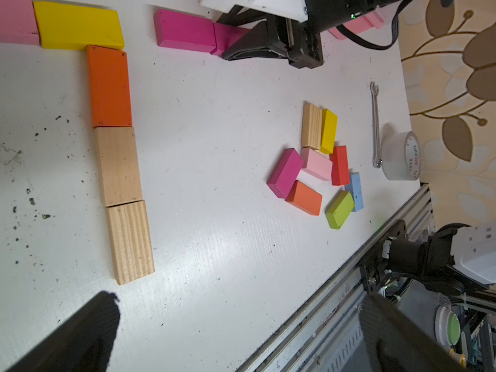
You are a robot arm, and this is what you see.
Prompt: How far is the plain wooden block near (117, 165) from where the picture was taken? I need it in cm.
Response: 20.6 cm

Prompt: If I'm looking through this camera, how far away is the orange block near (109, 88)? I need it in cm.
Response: 20.5 cm

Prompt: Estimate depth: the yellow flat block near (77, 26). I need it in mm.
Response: 195 mm

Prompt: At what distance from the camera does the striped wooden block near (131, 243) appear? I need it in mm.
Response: 209 mm

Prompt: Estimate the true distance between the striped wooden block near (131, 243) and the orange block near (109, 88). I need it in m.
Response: 0.120 m

